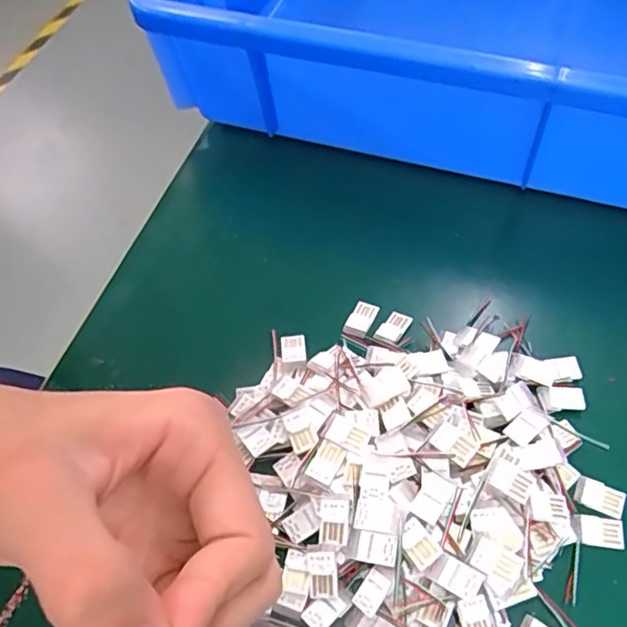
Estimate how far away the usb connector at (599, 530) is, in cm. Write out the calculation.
Opposite edges: (574, 528), (624, 535)
Physical size ~ 2.0 cm
Size in the image = sqrt((624 - 574)**2 + (535 - 528)**2) = 50 px
Focal length ~ 570 px
Depth = focal length * physical size / size in the image = 570 * 2.0 / 50 = 22.8 cm
